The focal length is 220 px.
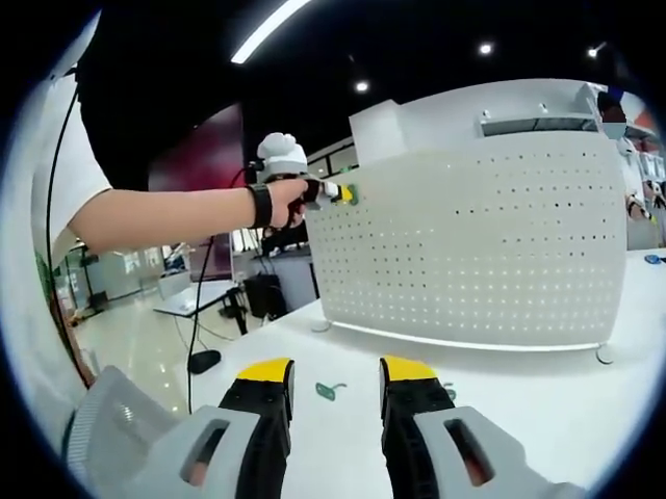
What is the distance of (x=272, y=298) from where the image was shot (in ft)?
8.490

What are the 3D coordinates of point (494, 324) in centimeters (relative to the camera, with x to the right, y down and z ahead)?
(28.4, 12.1, 30.7)

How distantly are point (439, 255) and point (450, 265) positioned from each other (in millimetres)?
26

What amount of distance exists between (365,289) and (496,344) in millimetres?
309

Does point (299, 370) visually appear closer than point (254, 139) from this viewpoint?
Yes

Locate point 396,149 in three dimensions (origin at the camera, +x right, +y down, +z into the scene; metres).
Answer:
(0.751, -1.344, 2.426)

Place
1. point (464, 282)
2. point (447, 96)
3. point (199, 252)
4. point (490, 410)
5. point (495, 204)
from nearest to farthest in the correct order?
point (490, 410), point (495, 204), point (464, 282), point (199, 252), point (447, 96)

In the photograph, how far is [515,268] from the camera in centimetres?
26.8

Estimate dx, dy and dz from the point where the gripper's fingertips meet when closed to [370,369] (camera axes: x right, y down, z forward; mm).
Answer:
(52, 152, 238)

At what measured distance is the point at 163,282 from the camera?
3.055 meters

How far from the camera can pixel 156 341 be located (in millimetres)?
2167

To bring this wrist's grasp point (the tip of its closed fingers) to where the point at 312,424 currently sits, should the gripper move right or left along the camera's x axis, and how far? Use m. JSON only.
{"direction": "left", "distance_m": 0.046}

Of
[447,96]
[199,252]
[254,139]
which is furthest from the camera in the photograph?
[254,139]

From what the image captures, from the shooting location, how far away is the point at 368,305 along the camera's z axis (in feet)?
1.612

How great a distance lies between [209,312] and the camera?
3.184 meters

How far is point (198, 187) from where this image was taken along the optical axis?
656 millimetres

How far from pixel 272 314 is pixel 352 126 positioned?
2.783m

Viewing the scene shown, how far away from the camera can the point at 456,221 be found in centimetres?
32.4

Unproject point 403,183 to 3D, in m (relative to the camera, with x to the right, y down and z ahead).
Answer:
(0.121, -0.134, 0.371)

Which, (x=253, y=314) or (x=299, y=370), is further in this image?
(x=253, y=314)

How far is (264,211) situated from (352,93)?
3307 mm

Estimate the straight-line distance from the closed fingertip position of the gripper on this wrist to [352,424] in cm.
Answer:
21.2

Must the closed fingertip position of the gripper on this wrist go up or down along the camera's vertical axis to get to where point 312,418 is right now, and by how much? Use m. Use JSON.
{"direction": "down", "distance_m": 0.185}

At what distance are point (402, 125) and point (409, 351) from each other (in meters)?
2.868

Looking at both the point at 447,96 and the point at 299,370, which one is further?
the point at 447,96

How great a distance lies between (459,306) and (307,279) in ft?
7.060

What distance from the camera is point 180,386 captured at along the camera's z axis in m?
0.331
